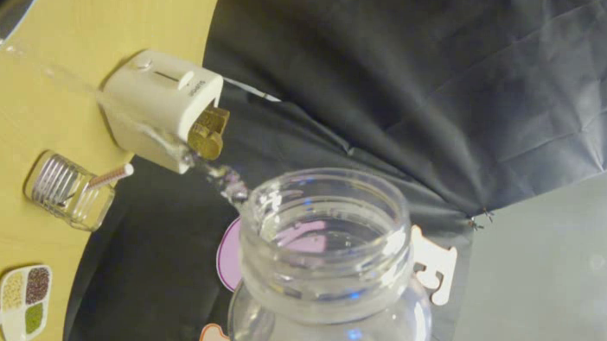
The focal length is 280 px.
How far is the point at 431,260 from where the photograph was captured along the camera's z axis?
1023mm

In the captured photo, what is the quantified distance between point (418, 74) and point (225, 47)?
62.5 cm

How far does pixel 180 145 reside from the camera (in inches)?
17.34

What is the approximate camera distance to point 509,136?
2.624ft

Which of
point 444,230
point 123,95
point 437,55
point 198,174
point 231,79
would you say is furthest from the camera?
point 444,230

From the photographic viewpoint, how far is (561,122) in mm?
651

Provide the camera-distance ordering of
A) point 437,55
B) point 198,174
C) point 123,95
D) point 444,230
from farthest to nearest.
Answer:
point 444,230 > point 198,174 > point 437,55 > point 123,95

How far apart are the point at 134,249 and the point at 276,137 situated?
635 millimetres

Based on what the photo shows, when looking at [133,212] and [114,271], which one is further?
[133,212]

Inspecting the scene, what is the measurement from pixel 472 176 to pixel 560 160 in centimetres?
40.1

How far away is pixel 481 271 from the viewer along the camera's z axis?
1.16 metres

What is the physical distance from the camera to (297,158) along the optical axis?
1.02m

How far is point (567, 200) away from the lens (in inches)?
39.22

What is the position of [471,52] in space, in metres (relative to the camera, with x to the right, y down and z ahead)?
(0.436, -0.405, 0.622)

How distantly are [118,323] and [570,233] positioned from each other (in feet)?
6.17

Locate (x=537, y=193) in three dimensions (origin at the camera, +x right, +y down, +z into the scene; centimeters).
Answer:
(102.5, 6.3, 94.5)

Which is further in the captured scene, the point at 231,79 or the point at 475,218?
the point at 475,218

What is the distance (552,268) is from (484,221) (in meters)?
0.49

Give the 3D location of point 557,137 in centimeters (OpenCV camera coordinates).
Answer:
(87.8, -19.5, 70.7)

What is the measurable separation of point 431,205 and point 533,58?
862 millimetres

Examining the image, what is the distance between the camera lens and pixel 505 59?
592mm

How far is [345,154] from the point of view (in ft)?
3.64

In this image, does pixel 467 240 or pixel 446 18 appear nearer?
pixel 446 18
